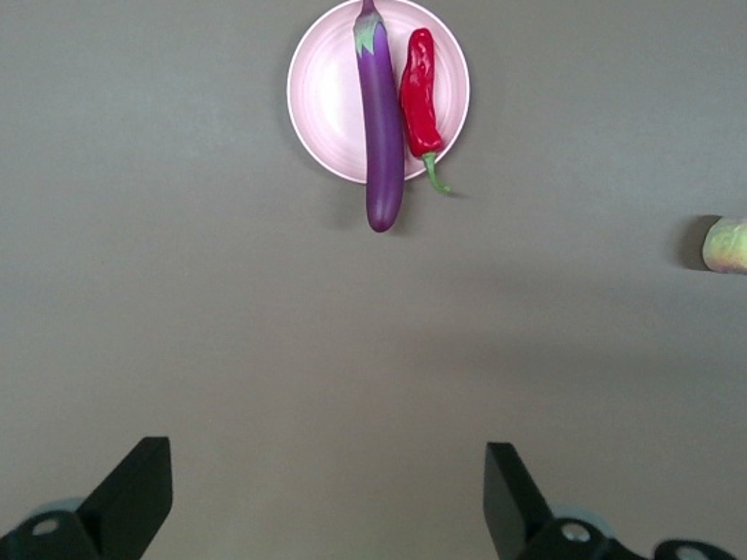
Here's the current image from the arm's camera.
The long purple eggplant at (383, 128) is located 44 centimetres from the end effector's fingertips.
